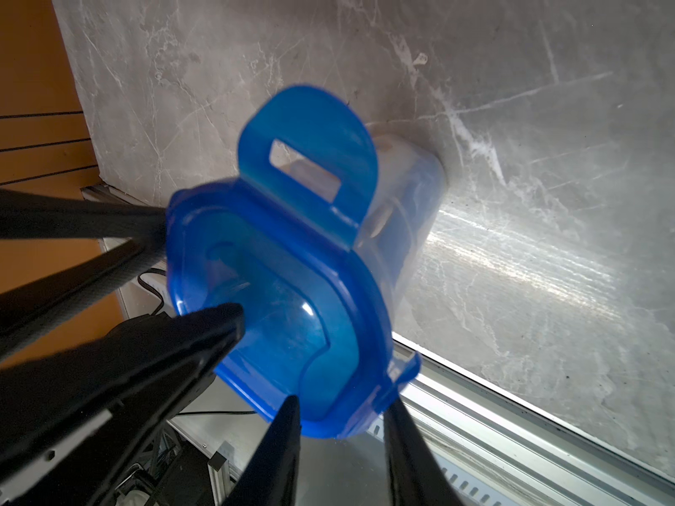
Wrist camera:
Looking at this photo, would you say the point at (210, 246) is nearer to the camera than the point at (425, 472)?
no
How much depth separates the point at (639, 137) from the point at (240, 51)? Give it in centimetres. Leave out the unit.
8.1
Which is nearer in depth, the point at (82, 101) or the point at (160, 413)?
point at (160, 413)
